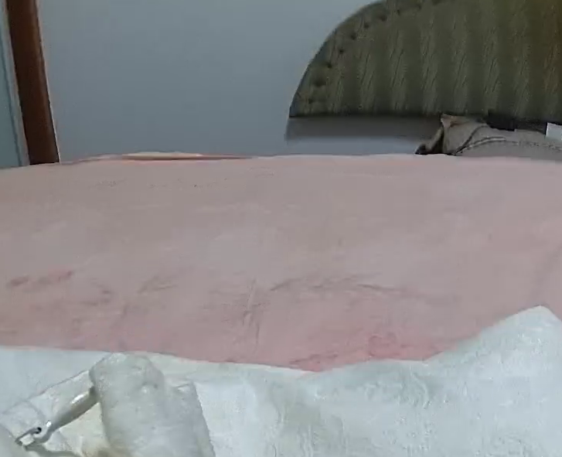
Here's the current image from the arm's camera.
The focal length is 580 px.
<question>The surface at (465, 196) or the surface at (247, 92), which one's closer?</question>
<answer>The surface at (465, 196).</answer>
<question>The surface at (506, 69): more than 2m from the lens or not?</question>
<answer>No.</answer>
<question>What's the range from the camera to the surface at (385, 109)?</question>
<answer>1.38m.</answer>
